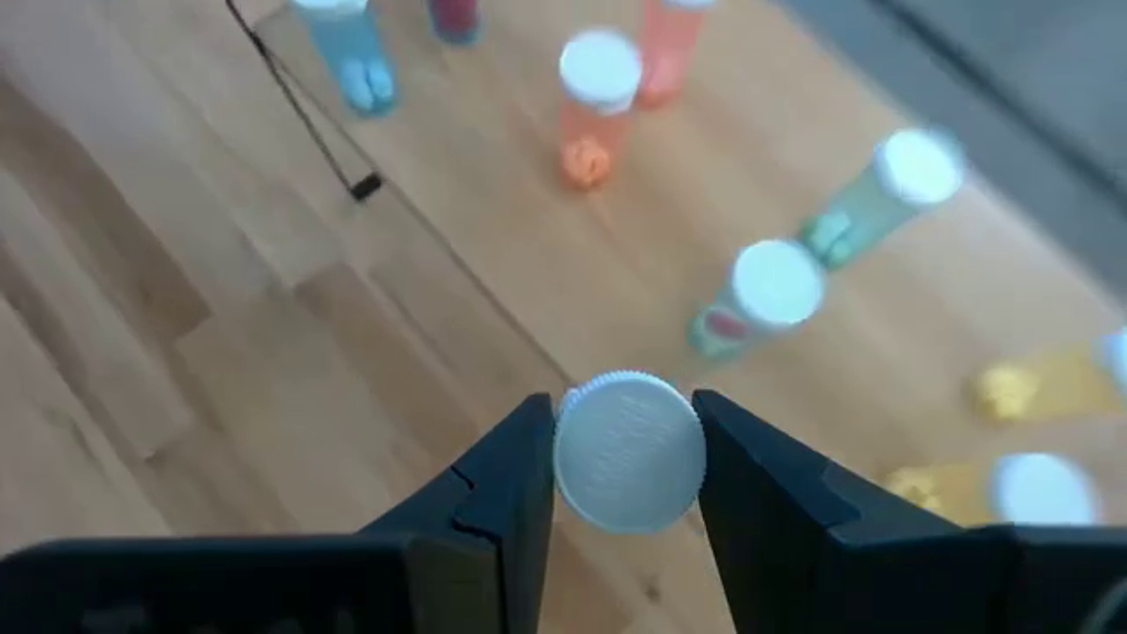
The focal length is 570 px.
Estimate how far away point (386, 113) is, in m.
0.240
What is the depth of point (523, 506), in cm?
7.1
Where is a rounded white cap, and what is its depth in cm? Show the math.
Location: (918, 159)
Edge pixels: (874, 167), (964, 167)
Size in pixels = 964 - 874 = 90 px
Real size ~ 2.8 cm
Distance = focal length * real size / size in pixels = 570 * 2.8 / 90 = 17.7 cm
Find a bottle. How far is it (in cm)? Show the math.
Location: (601, 58)
Edge pixels: (563, 109), (630, 108)
Size in pixels = sqrt((630 - 563)**2 + (109 - 108)**2) = 67 px
Real size ~ 2.3 cm
Distance = focal length * real size / size in pixels = 570 * 2.3 / 67 = 19.6 cm
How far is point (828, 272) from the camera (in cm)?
23.9
